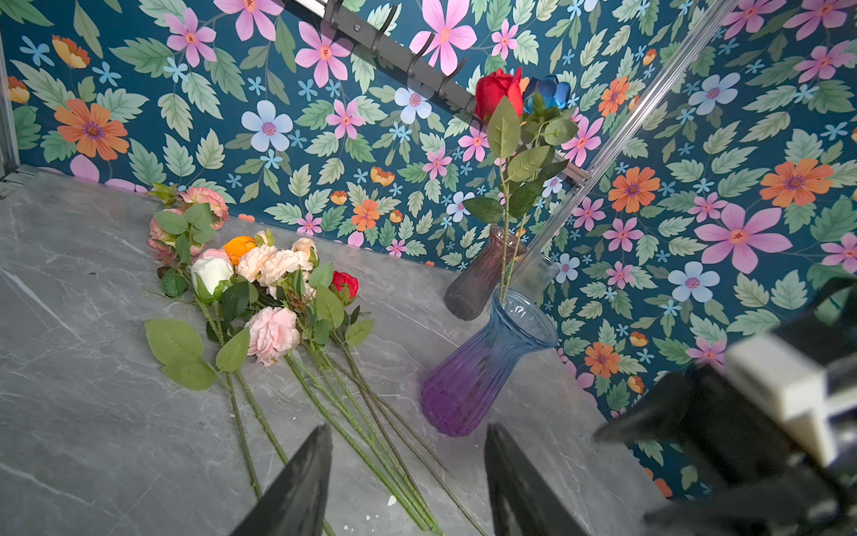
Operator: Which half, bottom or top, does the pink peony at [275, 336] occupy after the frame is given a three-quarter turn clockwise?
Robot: bottom
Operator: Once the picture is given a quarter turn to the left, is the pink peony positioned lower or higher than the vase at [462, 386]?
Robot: lower
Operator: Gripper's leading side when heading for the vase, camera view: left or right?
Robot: right
